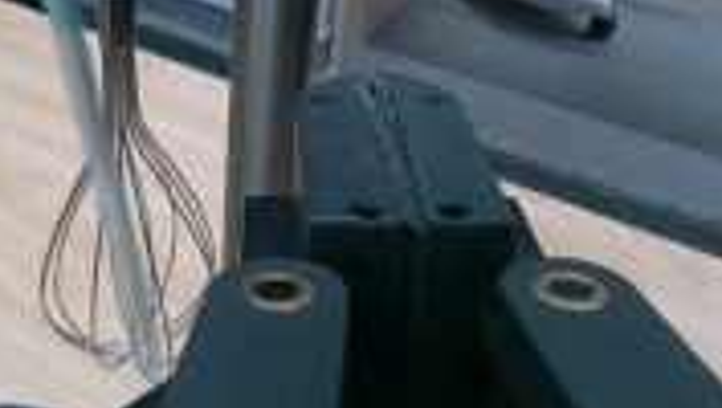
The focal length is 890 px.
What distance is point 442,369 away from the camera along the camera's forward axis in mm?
85

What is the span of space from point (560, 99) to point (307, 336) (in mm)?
1762

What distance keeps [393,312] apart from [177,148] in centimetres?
53.7

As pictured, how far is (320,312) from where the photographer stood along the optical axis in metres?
0.070

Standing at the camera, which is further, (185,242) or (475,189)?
(185,242)

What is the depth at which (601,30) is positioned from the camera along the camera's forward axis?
195.9cm

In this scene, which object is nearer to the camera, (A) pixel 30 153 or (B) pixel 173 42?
(A) pixel 30 153

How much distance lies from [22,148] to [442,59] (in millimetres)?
1348

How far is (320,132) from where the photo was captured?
9.6cm

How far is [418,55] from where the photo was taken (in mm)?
1845

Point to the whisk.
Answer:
(124, 255)

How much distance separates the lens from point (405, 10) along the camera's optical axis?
78.46 inches

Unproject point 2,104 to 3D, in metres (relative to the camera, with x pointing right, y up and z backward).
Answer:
(-0.260, 0.071, -0.620)

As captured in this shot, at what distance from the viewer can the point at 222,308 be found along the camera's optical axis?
0.069 m

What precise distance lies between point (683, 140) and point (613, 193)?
0.792 ft

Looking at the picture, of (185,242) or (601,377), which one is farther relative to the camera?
(185,242)

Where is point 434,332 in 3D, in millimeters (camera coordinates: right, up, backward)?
(6, -11, -84)

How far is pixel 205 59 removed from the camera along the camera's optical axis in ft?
5.720
